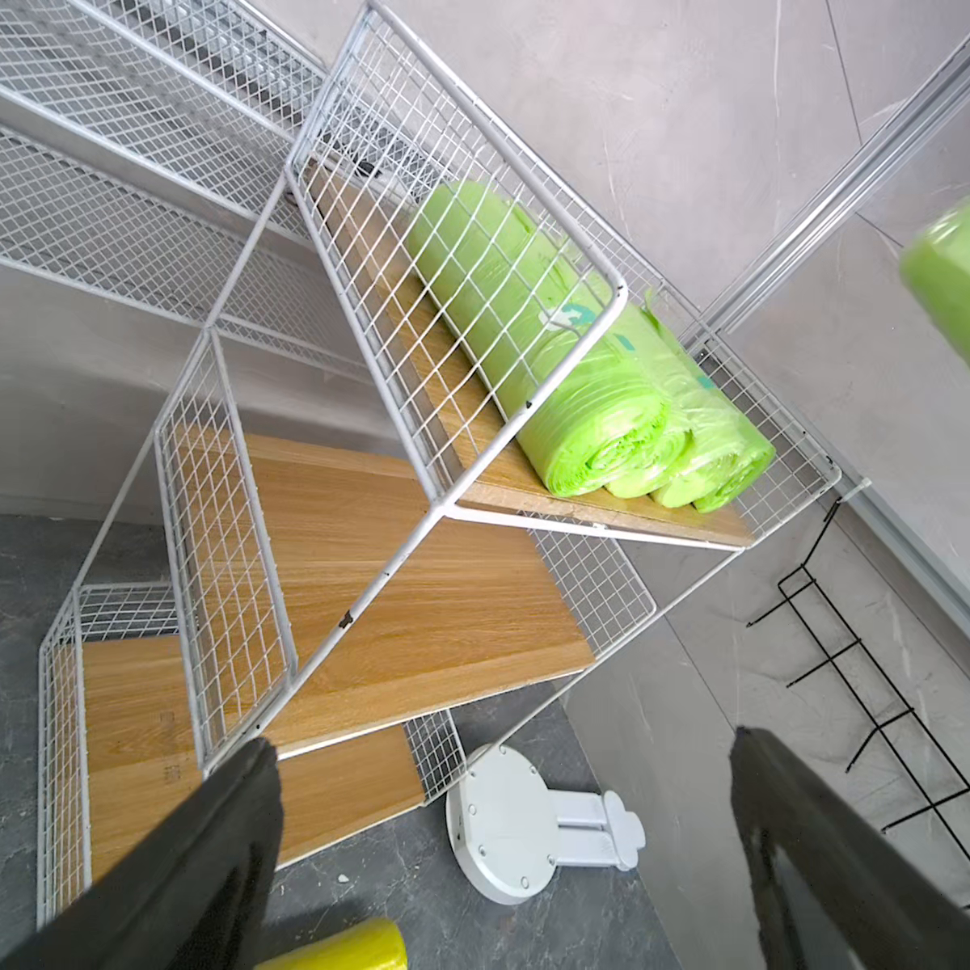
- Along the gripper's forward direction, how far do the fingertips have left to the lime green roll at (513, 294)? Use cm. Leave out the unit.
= 13.7
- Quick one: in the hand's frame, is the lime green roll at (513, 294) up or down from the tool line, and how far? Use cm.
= up by 5.1
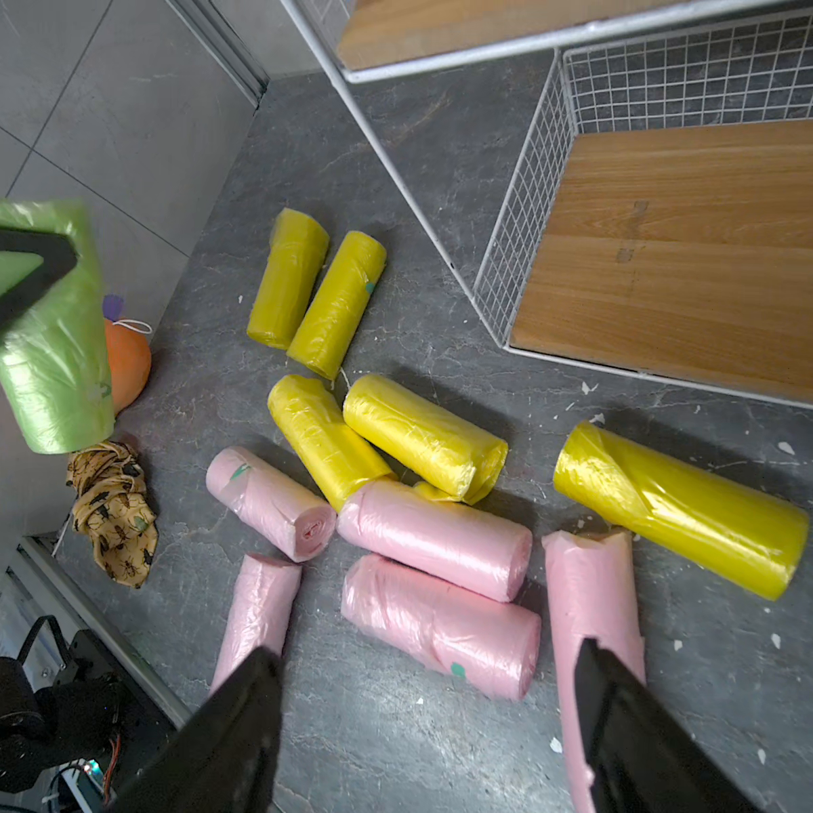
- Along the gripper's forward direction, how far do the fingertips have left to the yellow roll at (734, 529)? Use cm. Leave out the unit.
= 12.9
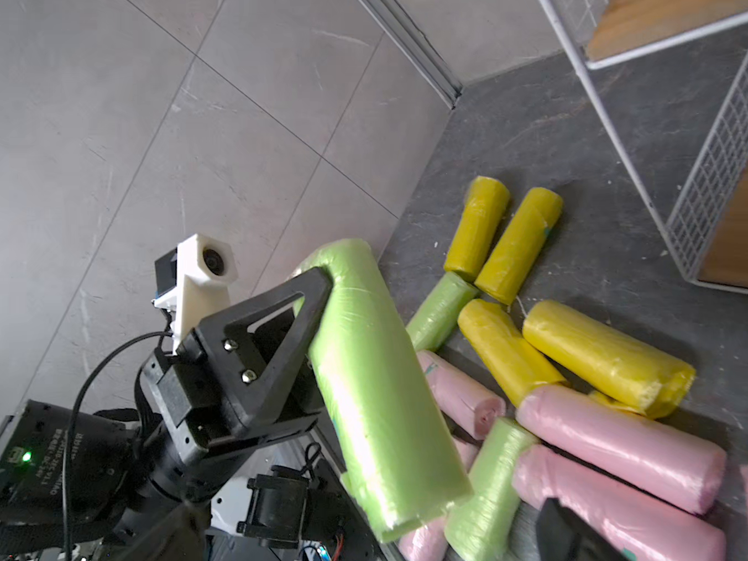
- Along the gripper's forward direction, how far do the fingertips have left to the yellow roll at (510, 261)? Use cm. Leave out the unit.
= 36.5
